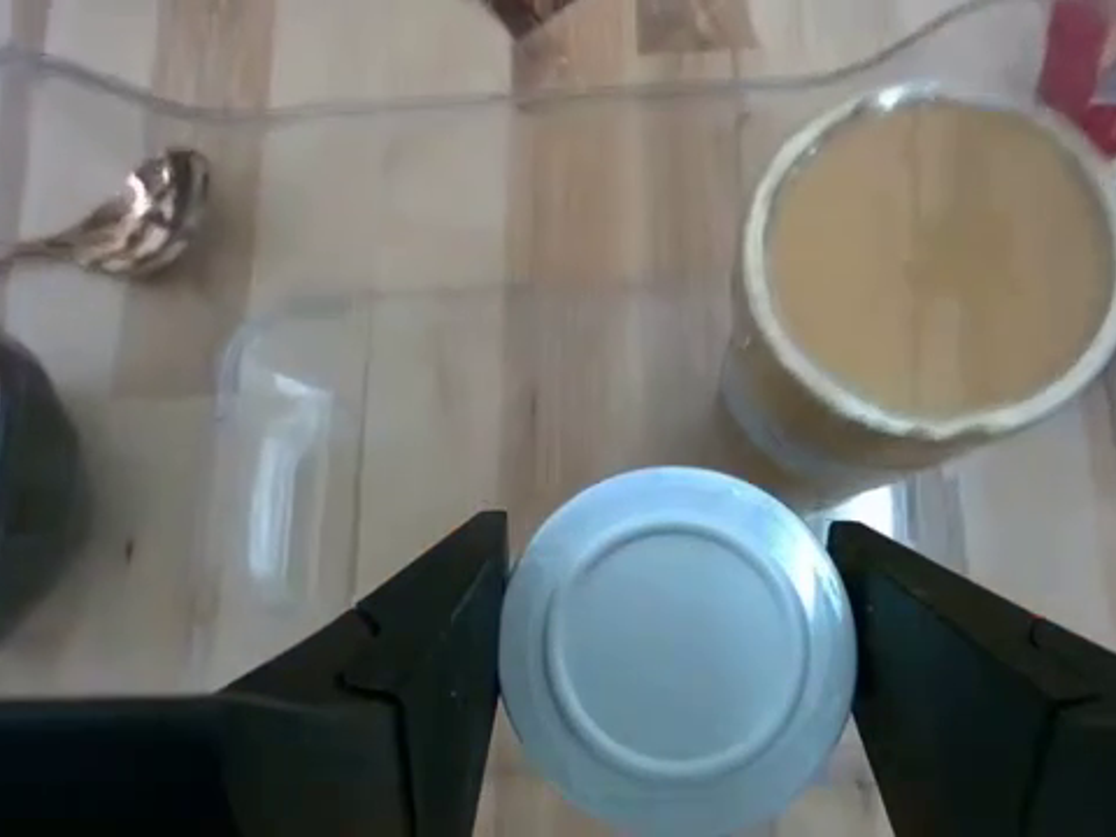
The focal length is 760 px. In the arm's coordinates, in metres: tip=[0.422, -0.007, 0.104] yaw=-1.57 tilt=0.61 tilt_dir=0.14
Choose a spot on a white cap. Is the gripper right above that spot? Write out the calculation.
White cap: at (680, 647)
Where the gripper would land: (673, 550)
Gap right in the picture ≈ 0.000 m
Gap up in the picture ≈ -0.012 m
Picture right, in the arm's axes = (cos(yaw), sin(yaw)) = (cos(-1.57), sin(-1.57)) = (0.001, -1.000)
Picture up, in the arm's axes = (-sin(yaw), cos(yaw)) = (1.000, 0.001)
Move = gap right · picture right + gap up · picture up = 0.000 · (0.001, -1.000) + (-0.012) · (1.000, 0.001) = (-0.012, 0.000) m
New position = tip + move = (0.422, -0.007) + (-0.012, 0.000) = (0.410, -0.007) m
Length of the move = √((-0.012)² + 0.000²) = 0.012 m
Lined up (within 0.02 m)? 0.012 < 0.02, so yes
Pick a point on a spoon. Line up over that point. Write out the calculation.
Spoon: at (131, 235)
Where the gripper would land: (673, 550)
Gap right in the picture ≈ -0.169 m
Gap up in the picture ≈ 0.105 m
Picture right, in the arm's axes = (cos(yaw), sin(yaw)) = (cos(-1.57), sin(-1.57)) = (0.001, -1.000)
Picture up, in the arm's axes = (-sin(yaw), cos(yaw)) = (1.000, 0.001)
Move = gap right · picture right + gap up · picture up = -0.169 · (0.001, -1.000) + 0.105 · (1.000, 0.001) = (0.105, 0.169) m
New position = tip + move = (0.422, -0.007) + (0.105, 0.169) = (0.527, 0.162) m
Length of the move = √(0.105² + 0.169²) = 0.199 m
Lined up before the move (within 0.02 m)? 0.199 ≥ 0.02, so no
